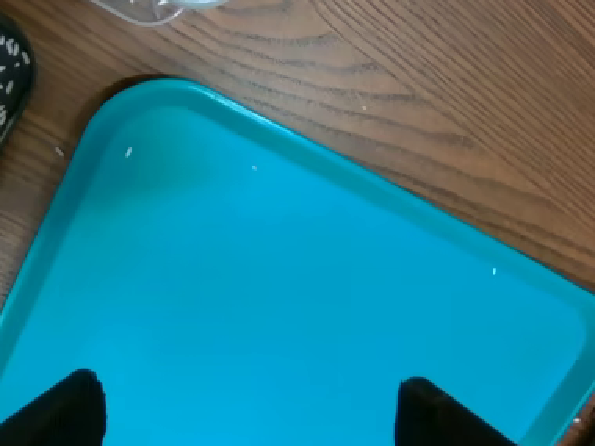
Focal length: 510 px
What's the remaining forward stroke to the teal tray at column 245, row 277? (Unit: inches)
7.5 in.
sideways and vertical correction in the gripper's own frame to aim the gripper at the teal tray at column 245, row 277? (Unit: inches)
0.2 in left; 3.8 in down.
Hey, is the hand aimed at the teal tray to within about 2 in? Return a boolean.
False
